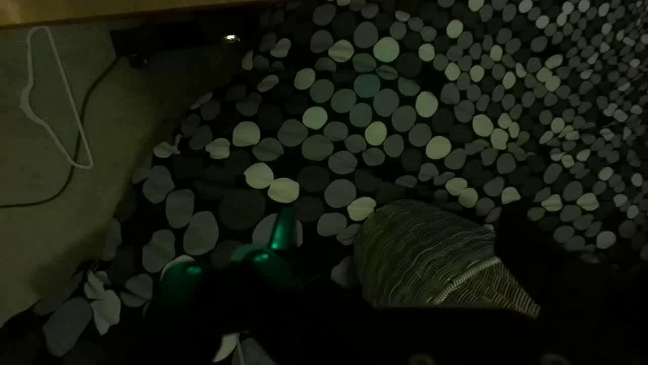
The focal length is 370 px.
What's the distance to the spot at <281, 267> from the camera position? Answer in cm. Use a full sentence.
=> The range from the camera to the spot at <281, 267> is 11.3 cm.
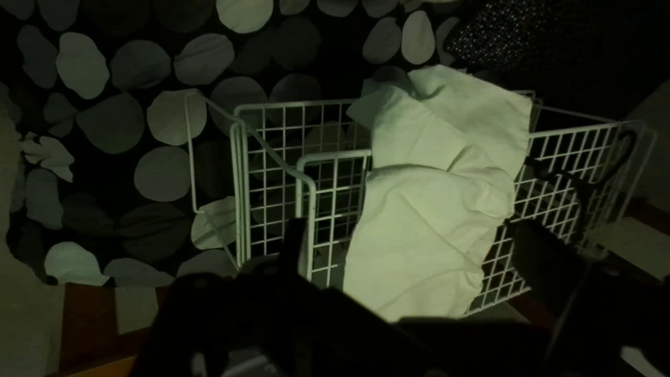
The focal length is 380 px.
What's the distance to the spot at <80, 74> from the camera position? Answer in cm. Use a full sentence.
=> The range from the camera to the spot at <80, 74> is 51.6 cm.
